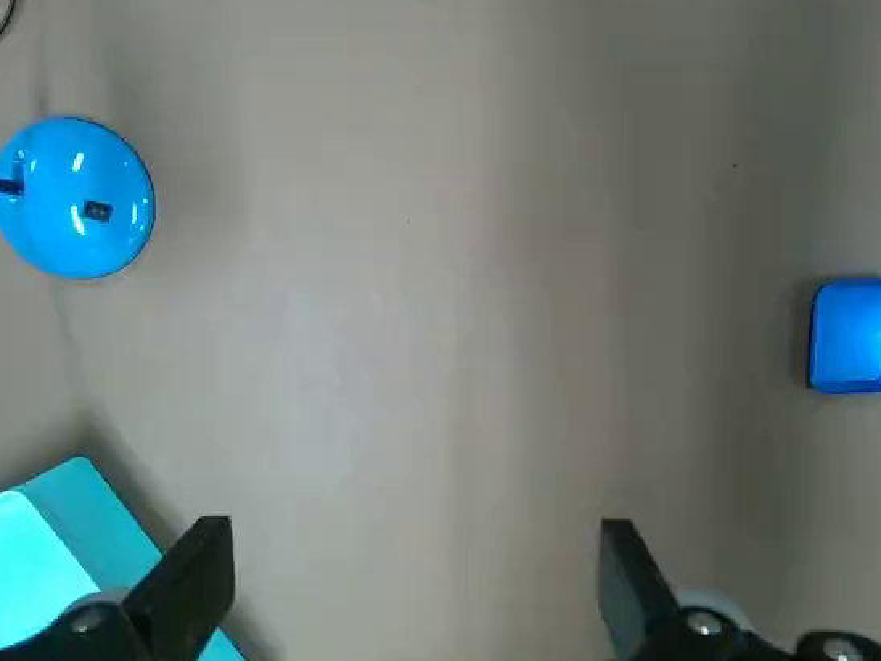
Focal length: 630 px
the screw at x=841, y=650 sideways distance from gripper (centimeters; positive means right)	7
